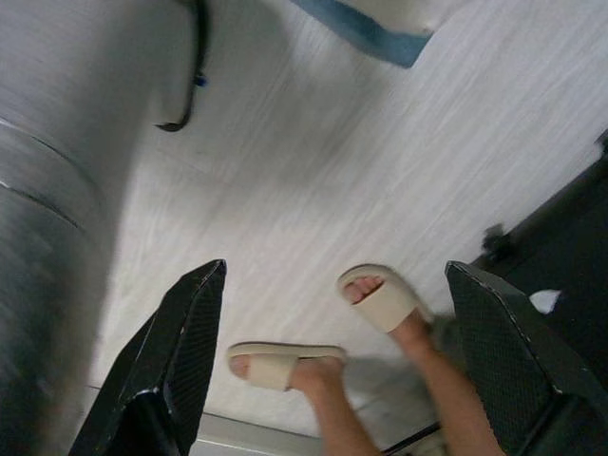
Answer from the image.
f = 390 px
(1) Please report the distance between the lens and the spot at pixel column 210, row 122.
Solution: 54.2 cm
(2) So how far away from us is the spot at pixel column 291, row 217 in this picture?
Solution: 62.4 cm
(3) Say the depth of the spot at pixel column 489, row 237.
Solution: 68.3 cm
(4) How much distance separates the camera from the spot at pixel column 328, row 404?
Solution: 67.7 cm
